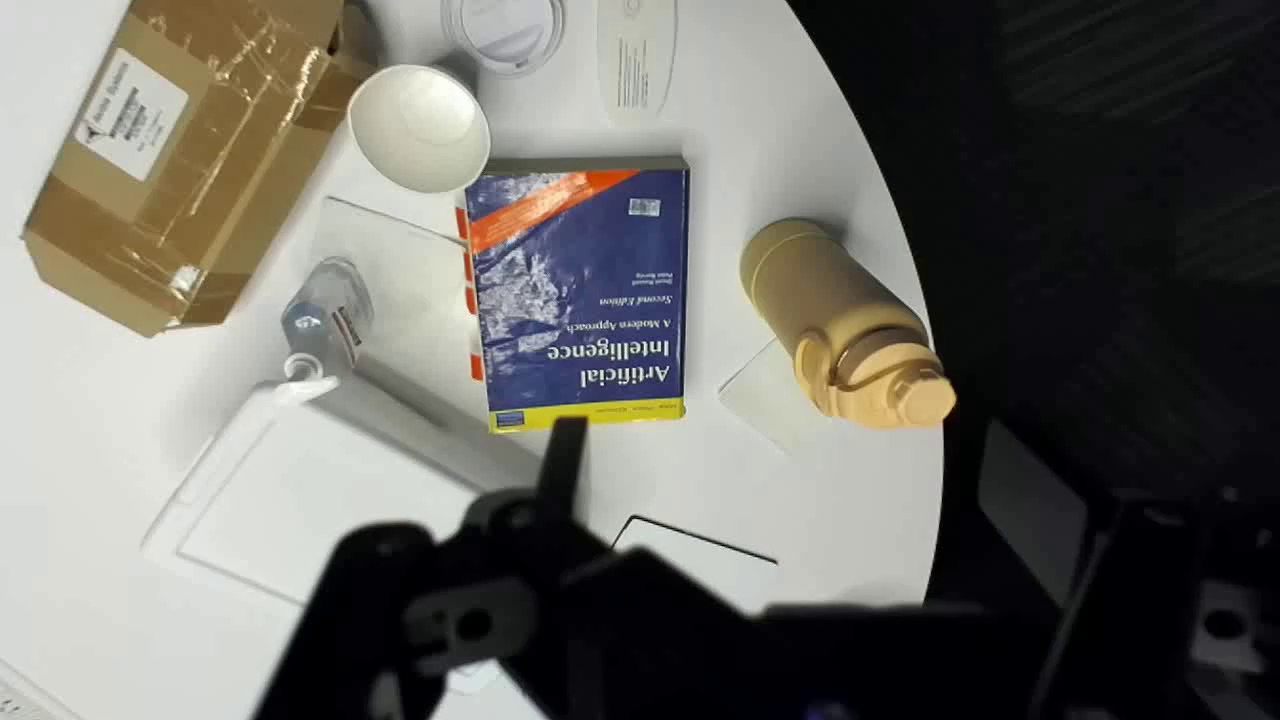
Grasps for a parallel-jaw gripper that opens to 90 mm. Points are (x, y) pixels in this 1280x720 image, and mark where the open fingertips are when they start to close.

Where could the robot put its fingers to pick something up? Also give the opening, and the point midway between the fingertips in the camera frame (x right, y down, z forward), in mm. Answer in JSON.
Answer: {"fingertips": [[275, 348], [353, 382]], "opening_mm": 57, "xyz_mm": [-240, 3, 535]}

